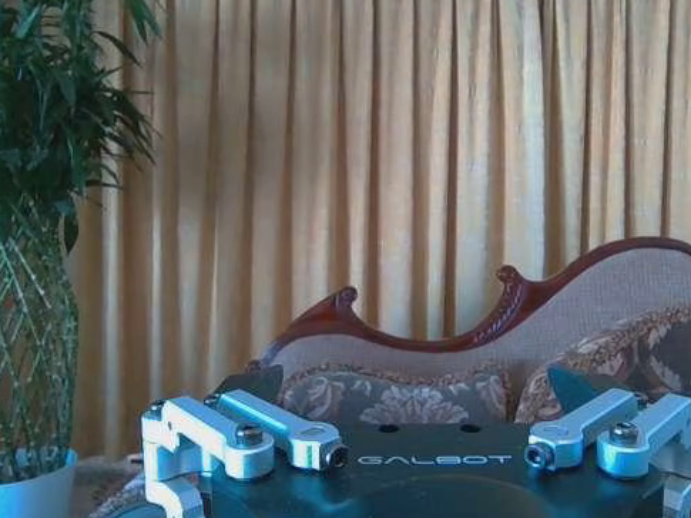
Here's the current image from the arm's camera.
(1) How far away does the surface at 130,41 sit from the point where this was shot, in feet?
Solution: 8.1 feet
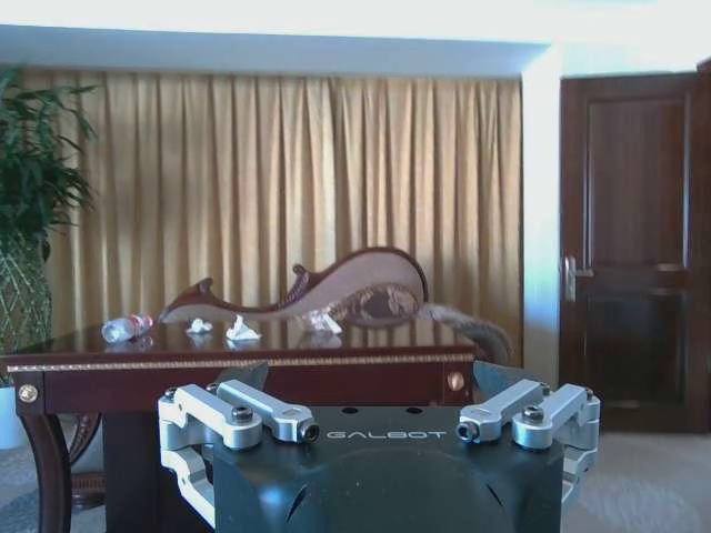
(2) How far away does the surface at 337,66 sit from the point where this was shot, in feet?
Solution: 9.7 feet
